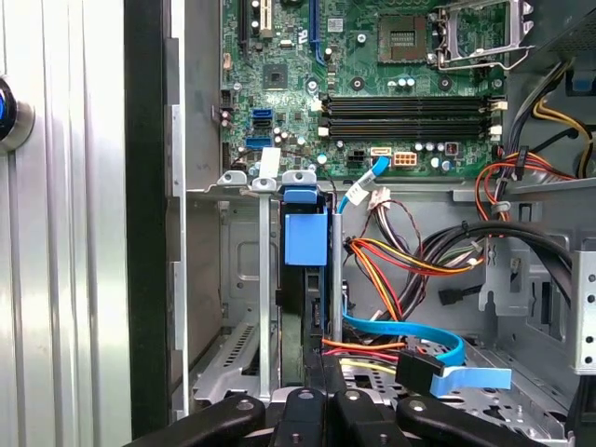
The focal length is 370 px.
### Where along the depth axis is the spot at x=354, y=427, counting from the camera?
The camera sees the spot at x=354, y=427 at a depth of 0.092 metres.

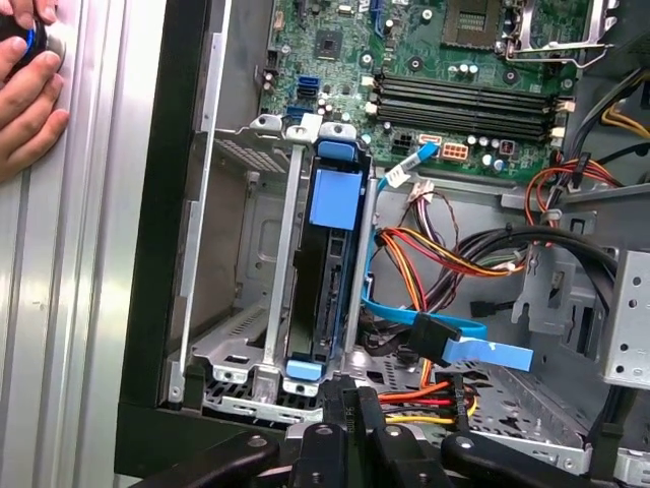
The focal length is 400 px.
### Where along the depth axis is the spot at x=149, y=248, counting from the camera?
The camera sees the spot at x=149, y=248 at a depth of 0.182 metres.

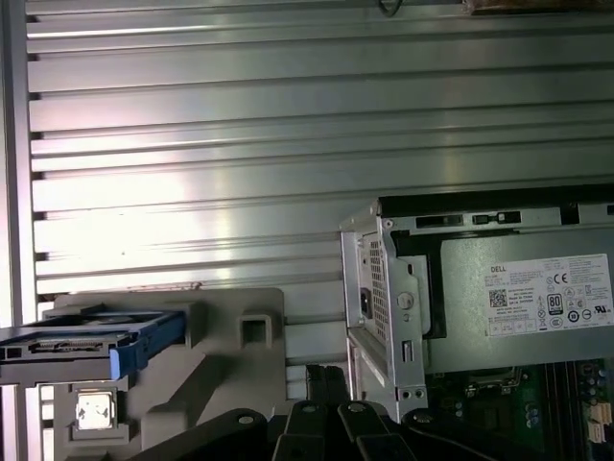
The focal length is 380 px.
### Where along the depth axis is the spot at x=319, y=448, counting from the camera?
The camera sees the spot at x=319, y=448 at a depth of 0.089 metres.

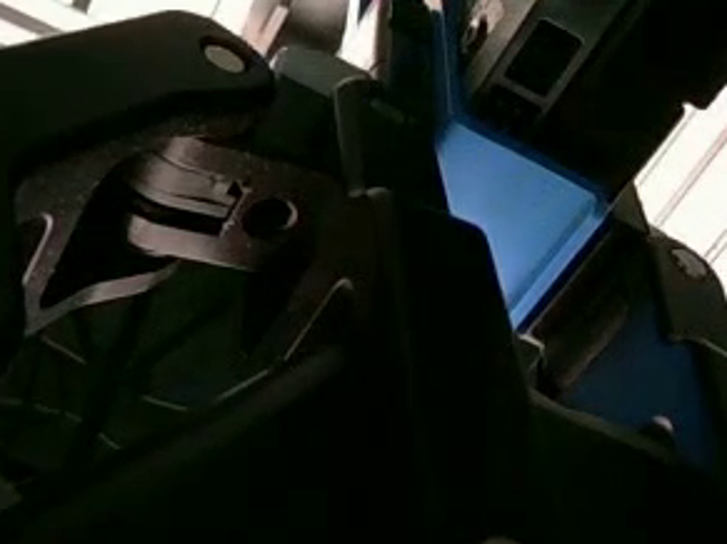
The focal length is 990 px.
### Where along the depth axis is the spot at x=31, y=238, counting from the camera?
The camera sees the spot at x=31, y=238 at a depth of 0.093 metres.

